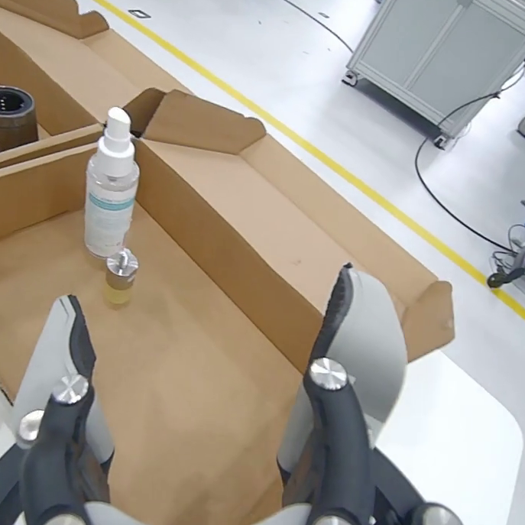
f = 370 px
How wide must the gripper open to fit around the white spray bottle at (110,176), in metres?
0.04

